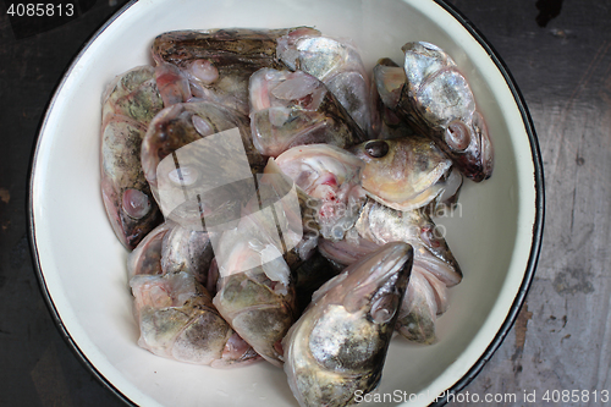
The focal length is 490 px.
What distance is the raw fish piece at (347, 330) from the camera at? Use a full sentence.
Measured from the camera, the raw fish piece at (347, 330) is 26.3 cm away.
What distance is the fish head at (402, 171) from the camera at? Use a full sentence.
Measured from the camera, the fish head at (402, 171) is 29.1 cm away.
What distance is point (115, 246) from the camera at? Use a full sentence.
Measured from the camera, point (115, 246) is 31.9 cm away.
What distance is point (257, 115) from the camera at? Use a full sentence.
Measured from the camera, point (257, 115) is 28.7 cm away.
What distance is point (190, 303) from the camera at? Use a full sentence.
Measured from the camera, point (190, 303) is 28.8 cm away.
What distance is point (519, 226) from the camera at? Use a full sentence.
Measured from the camera, point (519, 226) is 26.9 cm away.
